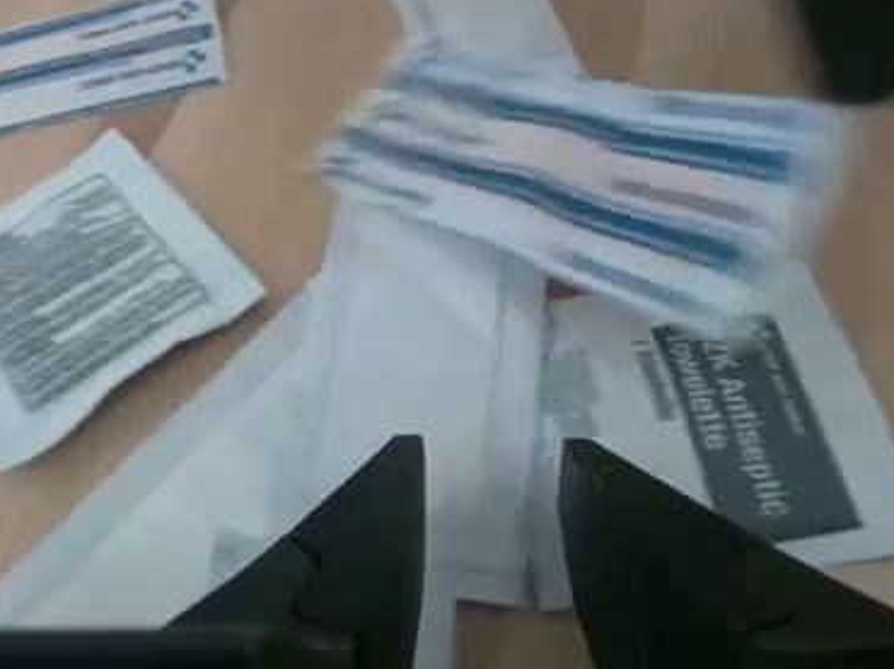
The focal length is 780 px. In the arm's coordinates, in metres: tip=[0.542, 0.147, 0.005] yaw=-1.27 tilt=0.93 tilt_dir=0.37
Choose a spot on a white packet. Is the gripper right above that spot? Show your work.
White packet: at (93, 274)
Spot straight below the gripper: (493, 494)
Offset right in the picture ≈ -0.071 m
Offset up in the picture ≈ 0.043 m
Picture right, in the arm's axes = (cos(yaw), sin(yaw)) = (cos(-1.27), sin(-1.27)) = (0.296, -0.955)
Picture up, in the arm's axes = (-sin(yaw), cos(yaw)) = (0.955, 0.296)
Move = offset right × picture right + offset up × picture up = -0.071 × (0.296, -0.955) + 0.043 × (0.955, 0.296) = (0.020, 0.081) m
New position = tip + move = (0.542, 0.147) + (0.020, 0.081) = (0.562, 0.228) m
Length of the move = √(0.020² + 0.081²) = 0.083 m
Lined up (within 0.02 m)? 0.083 ≥ 0.02, so no
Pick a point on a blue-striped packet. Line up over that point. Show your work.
Blue-striped packet: at (109, 56)
Spot straight below the gripper: (493, 494)
Offset right in the picture ≈ -0.081 m
Offset up in the picture ≈ 0.103 m
Picture right, in the arm's axes = (cos(yaw), sin(yaw)) = (cos(-1.27), sin(-1.27)) = (0.296, -0.955)
Picture up, in the arm's axes = (-sin(yaw), cos(yaw)) = (0.955, 0.296)
Move = offset right × picture right + offset up × picture up = -0.081 × (0.296, -0.955) + 0.103 × (0.955, 0.296) = (0.074, 0.108) m
New position = tip + move = (0.542, 0.147) + (0.074, 0.108) = (0.616, 0.255) m
Length of the move = √(0.074² + 0.108²) = 0.131 m
Lined up to begin with (within 0.02 m)? 0.131 ≥ 0.02, so no
